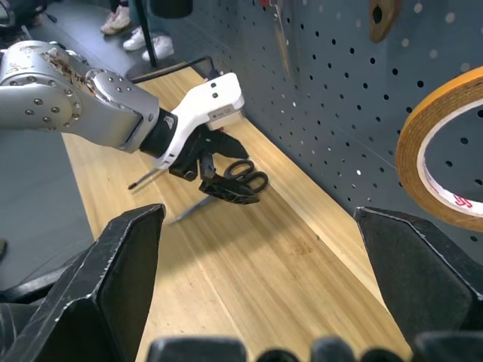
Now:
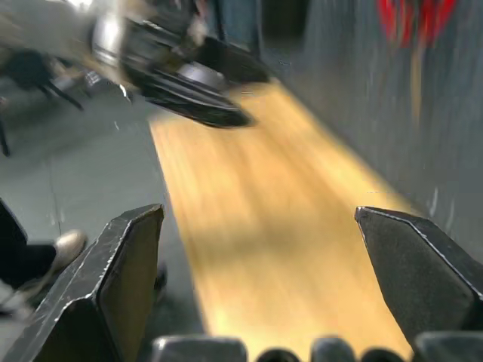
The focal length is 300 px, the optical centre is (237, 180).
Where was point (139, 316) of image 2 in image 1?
on the gripper
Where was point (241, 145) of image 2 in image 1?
hidden
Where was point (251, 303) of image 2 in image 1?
hidden
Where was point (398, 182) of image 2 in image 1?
[285, 136]
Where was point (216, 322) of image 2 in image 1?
hidden
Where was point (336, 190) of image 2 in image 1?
hidden
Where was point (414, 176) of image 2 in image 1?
[294, 129]
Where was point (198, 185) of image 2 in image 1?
[103, 160]
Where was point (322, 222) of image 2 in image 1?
hidden
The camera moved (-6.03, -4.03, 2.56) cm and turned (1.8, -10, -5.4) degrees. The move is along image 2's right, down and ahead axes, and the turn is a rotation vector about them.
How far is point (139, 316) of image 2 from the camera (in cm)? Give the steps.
Same point in image 1: it moves with the camera, so can't triangulate
Estimated depth ≈ 7.4 cm
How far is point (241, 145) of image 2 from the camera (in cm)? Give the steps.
Same point in image 1: hidden, so can't triangulate
Estimated depth ≈ 53.2 cm
